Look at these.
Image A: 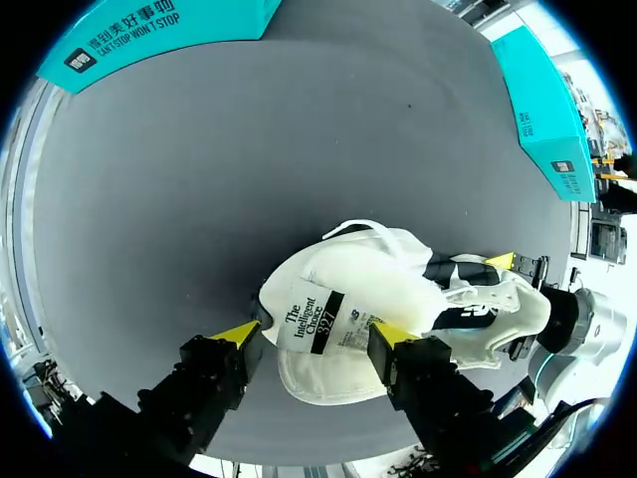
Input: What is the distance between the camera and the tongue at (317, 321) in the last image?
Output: 4.9 inches.
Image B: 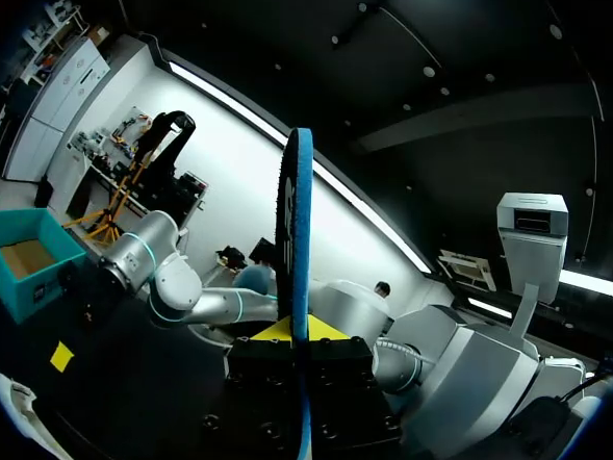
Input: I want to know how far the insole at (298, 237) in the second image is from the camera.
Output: 3.5 inches.
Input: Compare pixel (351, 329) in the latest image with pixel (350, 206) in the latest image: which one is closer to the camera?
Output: Pixel (351, 329) in the latest image.
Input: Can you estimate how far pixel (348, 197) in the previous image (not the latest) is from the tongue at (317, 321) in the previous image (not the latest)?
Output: 4.1 inches.
